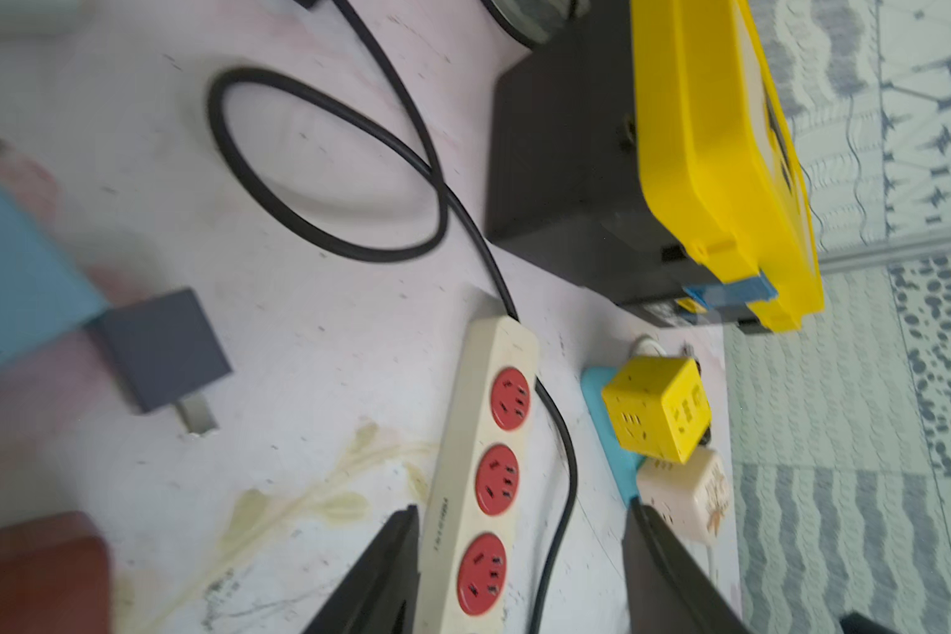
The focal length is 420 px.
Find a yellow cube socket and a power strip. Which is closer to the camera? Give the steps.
Yellow cube socket: pixel (658, 406), depth ≈ 31.6 cm
Power strip: pixel (467, 540), depth ≈ 22.5 cm
Compare the depths: 22.5 < 31.6
Closer: power strip
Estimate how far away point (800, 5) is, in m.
0.384
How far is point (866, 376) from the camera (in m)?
0.701
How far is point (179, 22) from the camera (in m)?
0.180
